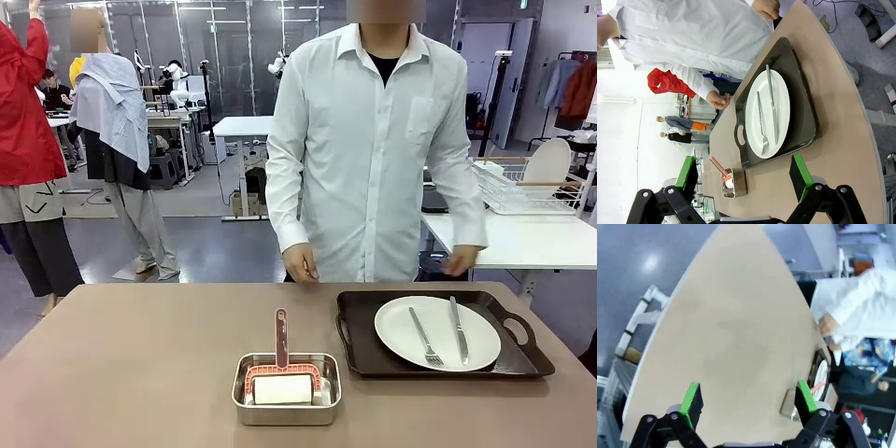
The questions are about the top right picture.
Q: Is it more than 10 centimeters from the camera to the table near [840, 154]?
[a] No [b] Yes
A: b
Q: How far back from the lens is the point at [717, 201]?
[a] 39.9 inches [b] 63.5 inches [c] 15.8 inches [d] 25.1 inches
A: a
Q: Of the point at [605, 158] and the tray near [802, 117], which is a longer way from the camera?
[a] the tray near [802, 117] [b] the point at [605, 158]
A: b
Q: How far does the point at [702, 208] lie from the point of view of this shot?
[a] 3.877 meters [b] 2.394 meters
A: b
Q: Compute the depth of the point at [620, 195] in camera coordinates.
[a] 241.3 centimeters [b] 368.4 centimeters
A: b
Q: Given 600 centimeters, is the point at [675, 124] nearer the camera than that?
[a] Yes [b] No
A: a
